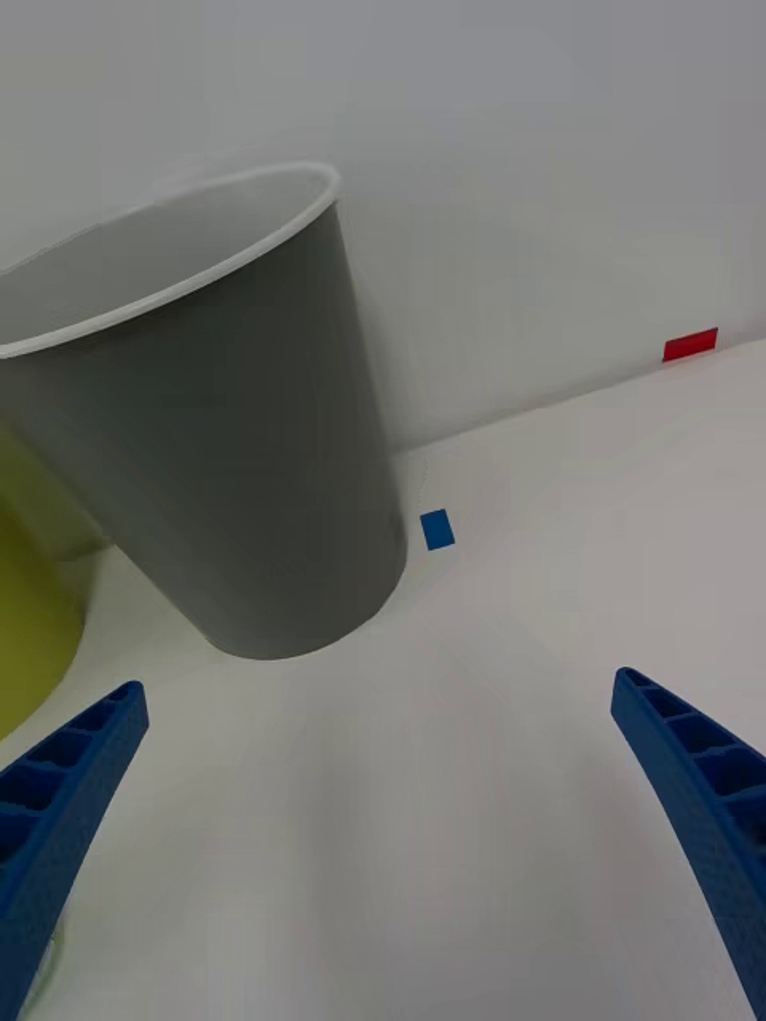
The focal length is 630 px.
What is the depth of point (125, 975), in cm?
27.2
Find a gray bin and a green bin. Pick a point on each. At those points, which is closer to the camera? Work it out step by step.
Gray bin: pixel (241, 463), depth ≈ 28.4 cm
Green bin: pixel (31, 591), depth ≈ 40.1 cm
Comparison: 28.4 < 40.1
Closer to the camera: gray bin
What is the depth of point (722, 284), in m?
0.48
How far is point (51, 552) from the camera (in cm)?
52.0
